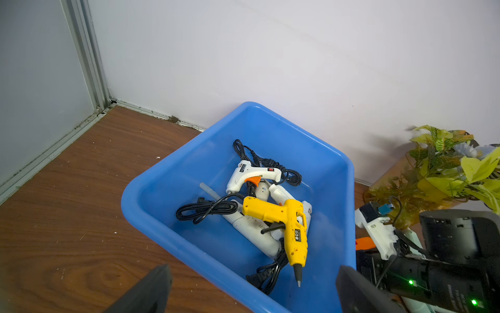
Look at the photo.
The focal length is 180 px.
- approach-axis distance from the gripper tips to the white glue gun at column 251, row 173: 288 millimetres
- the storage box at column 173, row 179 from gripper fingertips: 210 millimetres
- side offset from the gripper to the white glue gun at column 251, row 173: right by 3 millimetres
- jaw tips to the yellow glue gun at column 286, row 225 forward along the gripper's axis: 159 millimetres
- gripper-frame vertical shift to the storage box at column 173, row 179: down by 45 millimetres
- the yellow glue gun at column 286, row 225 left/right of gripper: right
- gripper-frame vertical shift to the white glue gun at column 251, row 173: down by 99 millimetres
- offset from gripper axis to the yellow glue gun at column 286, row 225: right by 61 millimetres; down by 121 millimetres
